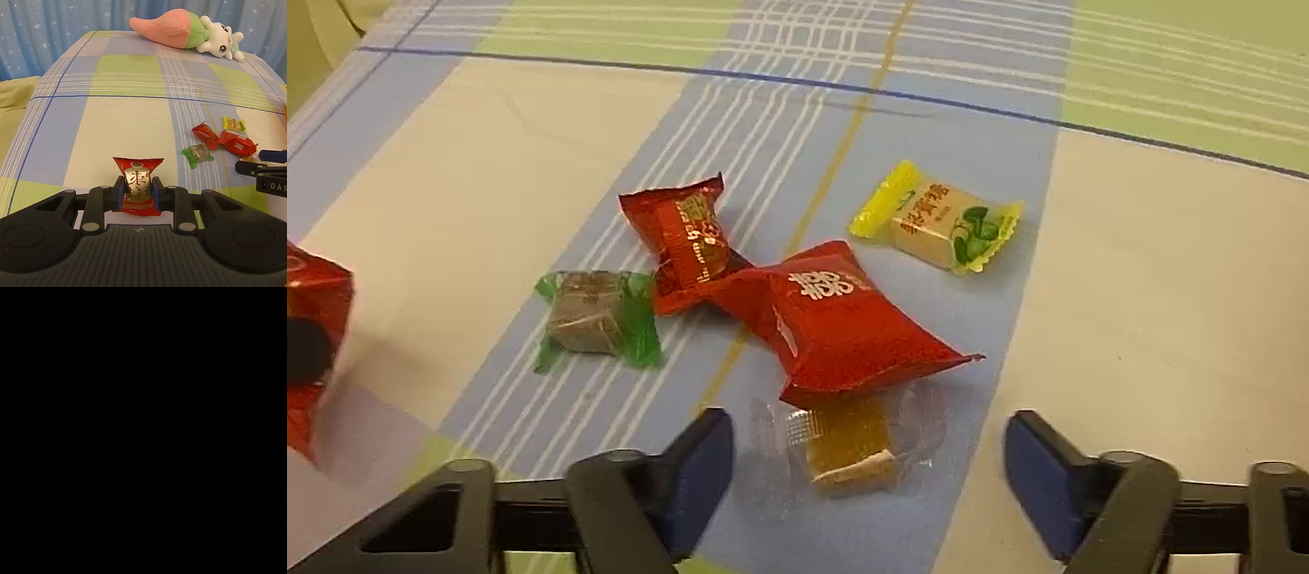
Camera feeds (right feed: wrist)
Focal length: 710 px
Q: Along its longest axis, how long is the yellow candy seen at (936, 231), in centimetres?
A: Approx. 4.4 cm.
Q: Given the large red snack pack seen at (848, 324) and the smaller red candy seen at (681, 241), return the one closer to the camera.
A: The large red snack pack.
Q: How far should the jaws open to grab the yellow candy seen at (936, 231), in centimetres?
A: Approx. 2.5 cm.
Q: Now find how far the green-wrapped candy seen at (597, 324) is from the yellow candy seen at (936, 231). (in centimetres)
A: Approx. 10.0 cm.
